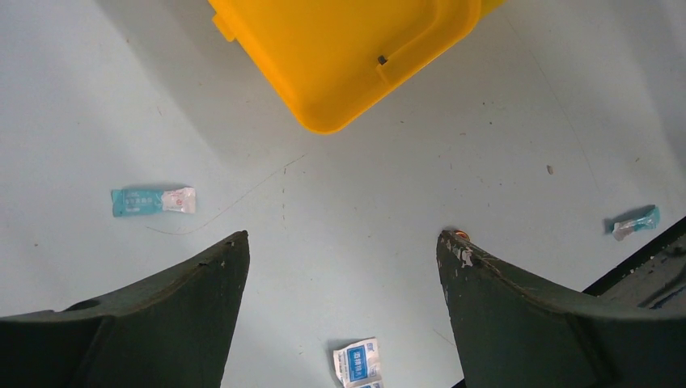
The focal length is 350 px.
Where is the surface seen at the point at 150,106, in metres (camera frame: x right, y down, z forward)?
(-0.180, -0.081, 0.319)

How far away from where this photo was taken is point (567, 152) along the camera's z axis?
400 mm

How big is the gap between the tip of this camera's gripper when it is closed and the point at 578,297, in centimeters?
8.9

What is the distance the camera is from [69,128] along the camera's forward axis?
308 millimetres

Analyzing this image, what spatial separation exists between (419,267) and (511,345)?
29.9 centimetres

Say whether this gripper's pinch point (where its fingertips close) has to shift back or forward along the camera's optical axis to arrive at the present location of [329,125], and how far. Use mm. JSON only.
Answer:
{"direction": "forward", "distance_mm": 114}

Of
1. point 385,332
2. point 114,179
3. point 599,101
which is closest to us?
point 114,179

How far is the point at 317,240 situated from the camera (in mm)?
354

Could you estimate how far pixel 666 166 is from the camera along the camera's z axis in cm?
42.6

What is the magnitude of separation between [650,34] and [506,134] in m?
0.221

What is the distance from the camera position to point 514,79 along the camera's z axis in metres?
0.382

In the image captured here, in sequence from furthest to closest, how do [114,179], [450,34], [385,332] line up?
[385,332], [114,179], [450,34]

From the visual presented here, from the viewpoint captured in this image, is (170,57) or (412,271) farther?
(412,271)

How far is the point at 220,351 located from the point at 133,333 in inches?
2.09

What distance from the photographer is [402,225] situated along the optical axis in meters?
0.370

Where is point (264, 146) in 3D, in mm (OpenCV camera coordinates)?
(-79, -46, 339)

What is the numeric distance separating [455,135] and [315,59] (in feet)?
0.600

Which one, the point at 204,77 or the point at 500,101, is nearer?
the point at 204,77

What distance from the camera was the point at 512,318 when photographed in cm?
8.2

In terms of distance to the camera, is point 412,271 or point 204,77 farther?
point 412,271

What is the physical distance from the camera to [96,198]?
12.42 inches

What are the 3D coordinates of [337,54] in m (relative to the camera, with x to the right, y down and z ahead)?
(-0.006, -0.107, 0.266)

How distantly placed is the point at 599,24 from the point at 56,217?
0.600m

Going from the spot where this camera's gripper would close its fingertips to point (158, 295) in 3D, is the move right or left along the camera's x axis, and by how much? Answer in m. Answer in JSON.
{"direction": "left", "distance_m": 0.042}

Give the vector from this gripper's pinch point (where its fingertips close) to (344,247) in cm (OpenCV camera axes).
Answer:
(0.1, 3.6, 21.1)

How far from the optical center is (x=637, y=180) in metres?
0.420

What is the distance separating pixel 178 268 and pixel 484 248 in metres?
0.356
